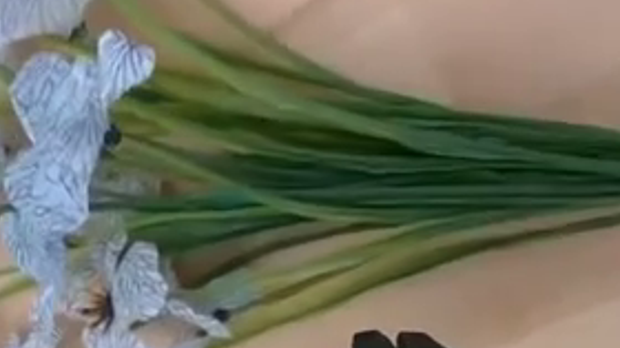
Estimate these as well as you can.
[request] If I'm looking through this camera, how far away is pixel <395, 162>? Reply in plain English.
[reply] Depth: 17.0 cm.
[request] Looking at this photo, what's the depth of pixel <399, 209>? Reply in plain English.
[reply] Roughly 17.0 cm from the viewpoint.
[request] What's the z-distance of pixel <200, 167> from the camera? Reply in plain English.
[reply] Maybe 17.7 cm.
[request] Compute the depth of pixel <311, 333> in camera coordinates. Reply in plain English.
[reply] 18.4 cm, roughly.
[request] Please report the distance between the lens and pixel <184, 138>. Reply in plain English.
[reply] It's roughly 17.8 cm from the lens.
